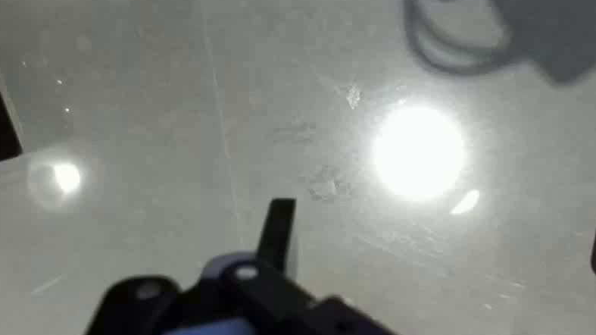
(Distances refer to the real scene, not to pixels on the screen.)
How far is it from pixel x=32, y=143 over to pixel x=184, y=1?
Roughly 219 millimeters

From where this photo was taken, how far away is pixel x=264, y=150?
Roughly 491 millimeters

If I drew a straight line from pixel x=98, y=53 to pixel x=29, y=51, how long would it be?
Roughly 76 millimeters

